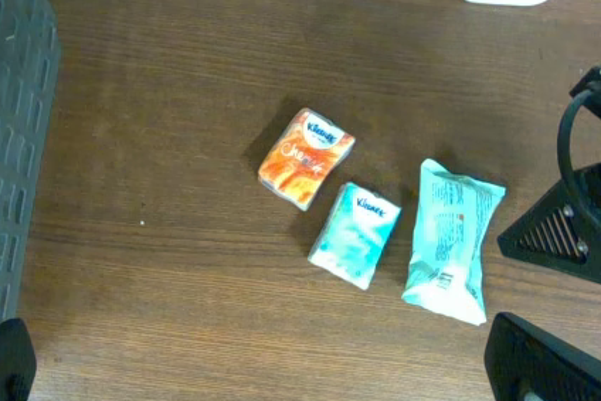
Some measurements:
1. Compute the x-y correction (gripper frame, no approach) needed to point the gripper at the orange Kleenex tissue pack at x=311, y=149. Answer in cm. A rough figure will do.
Move 4 cm right and 8 cm down.
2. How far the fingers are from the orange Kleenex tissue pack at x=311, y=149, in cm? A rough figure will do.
The gap is 31 cm.
